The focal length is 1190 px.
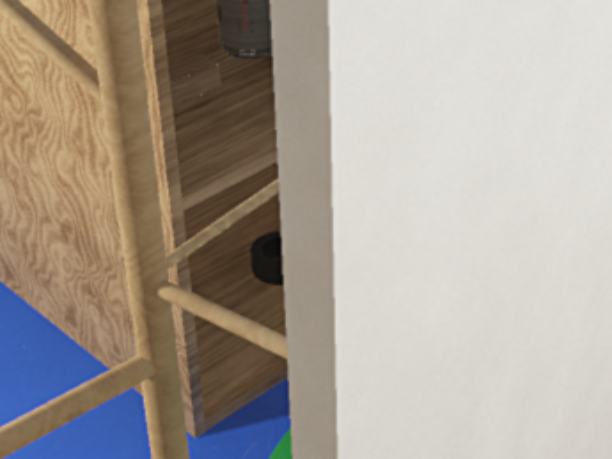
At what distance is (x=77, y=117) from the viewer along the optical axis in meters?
0.776

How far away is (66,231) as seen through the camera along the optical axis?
863 millimetres

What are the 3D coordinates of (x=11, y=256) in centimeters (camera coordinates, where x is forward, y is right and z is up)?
(96.4, -24.1, -2.2)

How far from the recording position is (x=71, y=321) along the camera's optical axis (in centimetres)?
92.7

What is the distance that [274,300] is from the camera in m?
0.960

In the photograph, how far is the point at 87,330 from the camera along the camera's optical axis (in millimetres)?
911

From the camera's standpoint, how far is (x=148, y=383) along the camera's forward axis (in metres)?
0.579

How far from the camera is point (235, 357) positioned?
904mm

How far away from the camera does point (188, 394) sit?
826mm

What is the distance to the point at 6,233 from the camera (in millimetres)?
952
